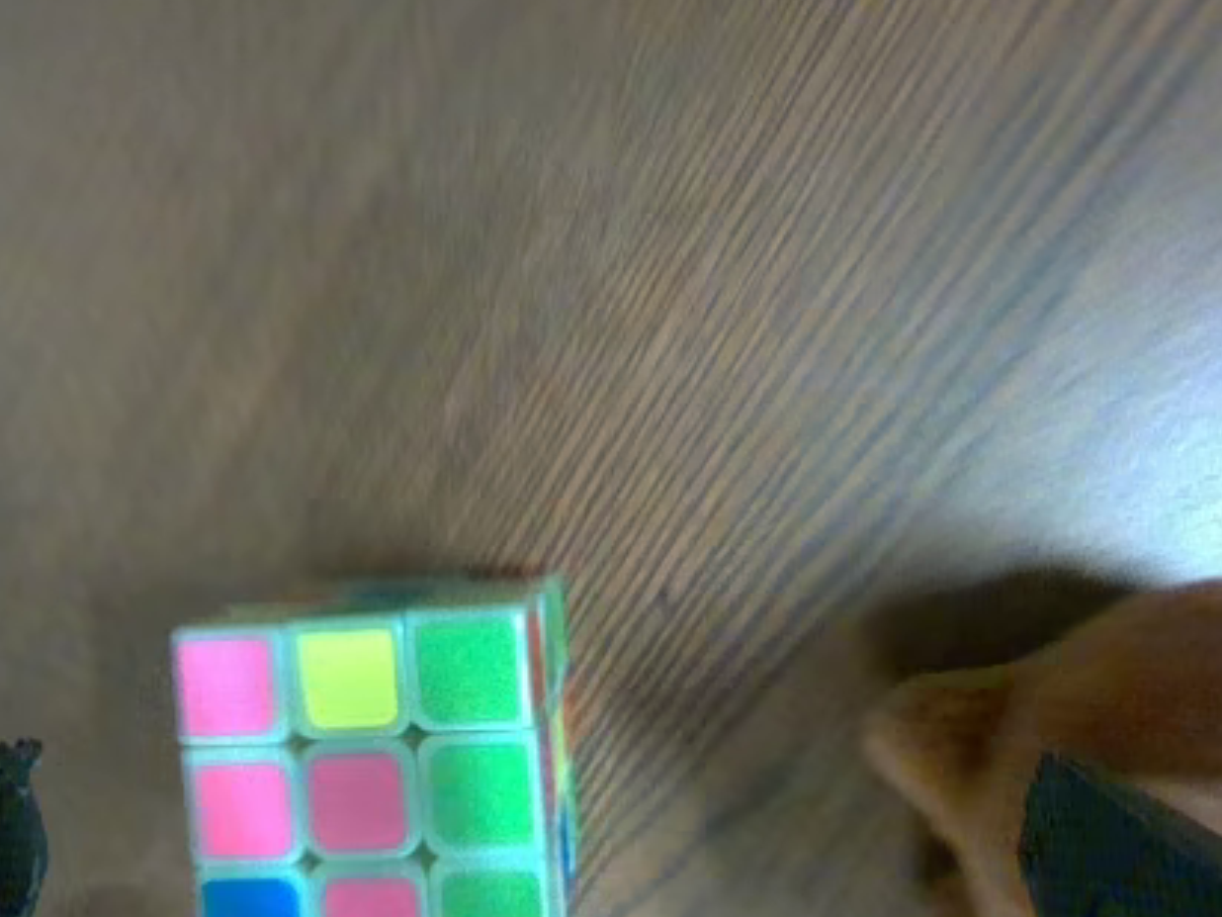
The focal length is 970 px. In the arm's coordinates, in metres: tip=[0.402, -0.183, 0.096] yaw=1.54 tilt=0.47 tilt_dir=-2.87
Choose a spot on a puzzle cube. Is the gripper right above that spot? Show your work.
Puzzle cube: pixel (369, 713)
Spot straight below the gripper: (564, 685)
Gap right in the image: about -0.029 m
Gap up in the image: about -0.003 m
Image right, in the arm's axes = (cos(yaw), sin(yaw)) = (cos(1.54), sin(1.54)) = (0.031, 1.000)
Image up, in the arm's axes = (-sin(yaw), cos(yaw)) = (-1.000, 0.031)
Move = gap right * image right + gap up * image up = -0.029 * (0.031, 1.000) + (-0.003) * (-1.000, 0.031) = (0.002, -0.029) m
Goal = tip + move = (0.402, -0.183) + (0.002, -0.029) = (0.404, -0.212) m
Length of the move = sqrt(0.002^2 + (-0.029)^2) = 0.029 m
Lined up (within 0.02 m)? 0.029 >= 0.02, so no
